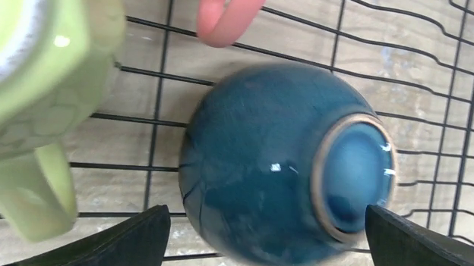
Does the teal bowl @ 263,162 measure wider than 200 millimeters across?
no

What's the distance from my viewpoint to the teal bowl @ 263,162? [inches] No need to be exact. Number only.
5

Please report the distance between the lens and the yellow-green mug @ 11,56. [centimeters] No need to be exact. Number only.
6

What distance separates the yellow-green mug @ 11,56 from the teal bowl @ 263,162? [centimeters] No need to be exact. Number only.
9

